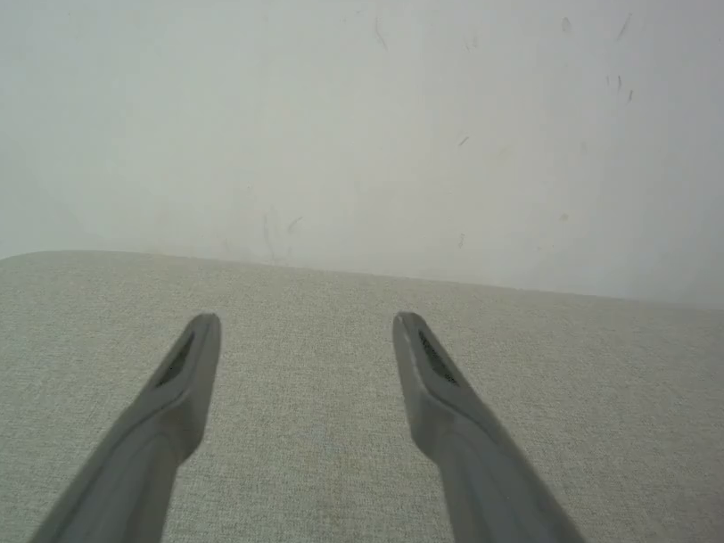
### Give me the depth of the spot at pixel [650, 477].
253 millimeters.

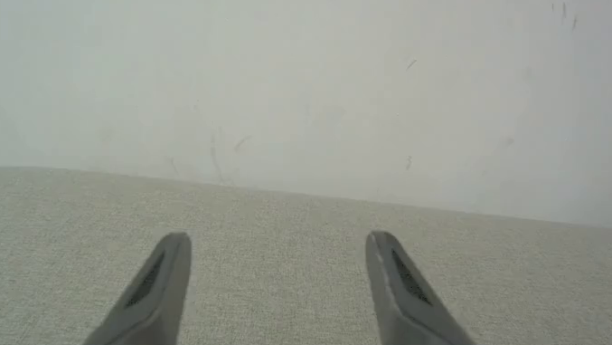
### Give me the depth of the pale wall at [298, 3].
518 millimeters.

